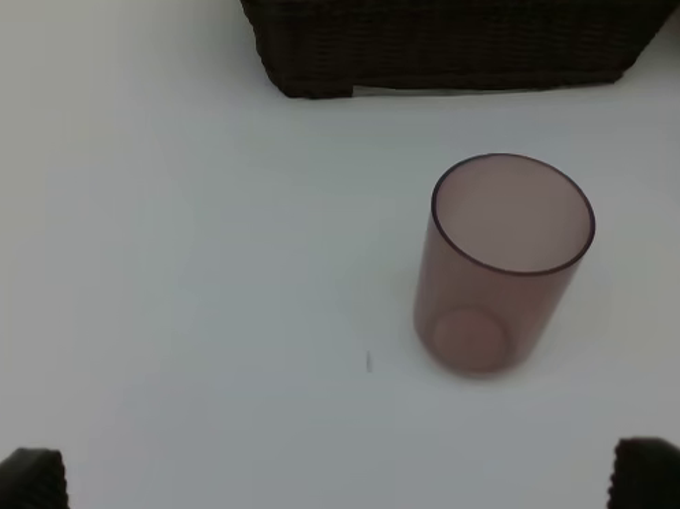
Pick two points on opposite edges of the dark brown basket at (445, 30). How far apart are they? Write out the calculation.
Actual size ≈ 24.8 cm
Edge pixels: (246, 16), (668, 16)
Size in the image = 668 − 246 = 422 px
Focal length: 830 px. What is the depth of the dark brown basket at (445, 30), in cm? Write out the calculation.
Distance from the camera = focal length × actual size ÷ size in the image = 830 × 24.8 ÷ 422 = 48.8 cm
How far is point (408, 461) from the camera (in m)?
0.382
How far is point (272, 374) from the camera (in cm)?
40.7
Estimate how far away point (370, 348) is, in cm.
41.9
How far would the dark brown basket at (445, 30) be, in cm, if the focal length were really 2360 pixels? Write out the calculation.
Distance from the camera = focal length × actual size ÷ size in the image = 2360 × 24.8 ÷ 422 = 138.7 cm
